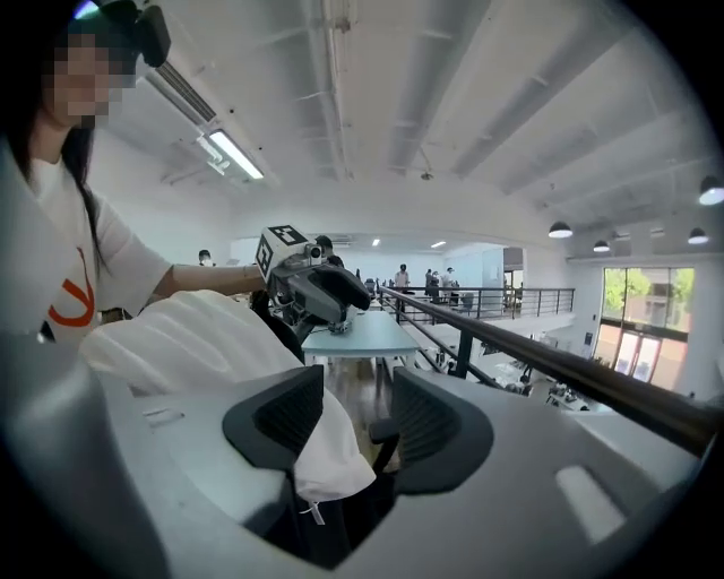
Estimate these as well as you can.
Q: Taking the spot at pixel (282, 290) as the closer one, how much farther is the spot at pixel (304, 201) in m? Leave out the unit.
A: 3.37
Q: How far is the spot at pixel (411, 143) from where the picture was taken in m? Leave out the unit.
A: 2.58
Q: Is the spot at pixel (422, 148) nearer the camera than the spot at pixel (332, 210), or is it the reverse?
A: spot at pixel (422, 148)
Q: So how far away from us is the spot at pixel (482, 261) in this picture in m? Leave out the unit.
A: 4.95
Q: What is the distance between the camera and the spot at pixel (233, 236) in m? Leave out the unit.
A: 3.70
